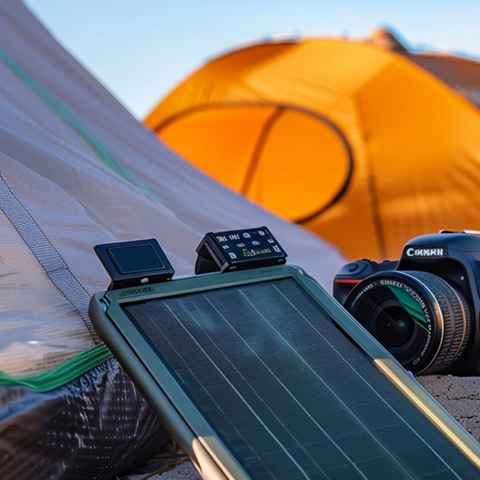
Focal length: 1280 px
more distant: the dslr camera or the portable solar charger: the dslr camera
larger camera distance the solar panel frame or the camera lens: the camera lens
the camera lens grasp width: 8 centimetres
